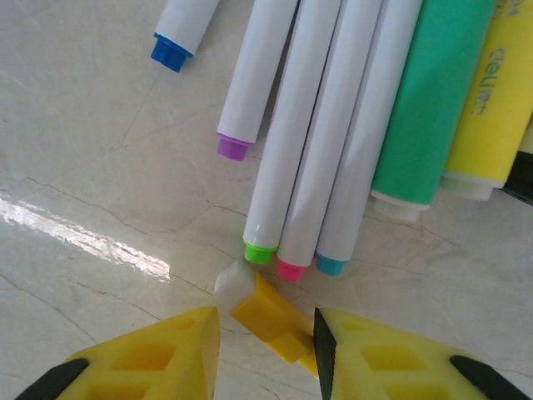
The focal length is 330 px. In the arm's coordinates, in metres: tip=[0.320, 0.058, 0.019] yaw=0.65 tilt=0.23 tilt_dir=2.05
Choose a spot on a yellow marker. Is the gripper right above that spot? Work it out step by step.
Yellow marker: at (243, 292)
Where the gripper would land: (267, 324)
Error right in the image ≈ -0.007 m
Error up in the image ≈ 0.013 m
Image right, in the arm's axes = (cos(yaw), sin(yaw)) = (cos(0.65), sin(0.65)) = (0.796, 0.605)
Image up, in the arm's axes = (-sin(yaw), cos(yaw)) = (-0.605, 0.796)
Move = error right × image right + error up × image up = -0.007 × (0.796, 0.605) + 0.013 × (-0.605, 0.796) = (-0.013, 0.006) m
Goal = tip + move = (0.320, 0.058) + (-0.013, 0.006) = (0.307, 0.064) m
Length of the move = √((-0.013)² + 0.006²) = 0.014 m
Lined up (within 0.02 m)? 0.014 < 0.02, so yes
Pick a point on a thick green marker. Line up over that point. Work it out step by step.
Thick green marker: at (450, 29)
Where the gripper would land: (267, 324)
Error right in the image ≈ 0.039 m
Error up in the image ≈ 0.075 m
Image right, in the arm's axes = (cos(yaw), sin(yaw)) = (cos(0.65), sin(0.65)) = (0.796, 0.605)
Image up, in the arm's axes = (-sin(yaw), cos(yaw)) = (-0.605, 0.796)
Move = error right × image right + error up × image up = 0.039 × (0.796, 0.605) + 0.075 × (-0.605, 0.796) = (-0.014, 0.083) m
Goal = tip + move = (0.320, 0.058) + (-0.014, 0.083) = (0.306, 0.141) m
Length of the move = √((-0.014)² + 0.083²) = 0.084 m
Lined up already (within 0.02 m)? 0.084 ≥ 0.02, so no
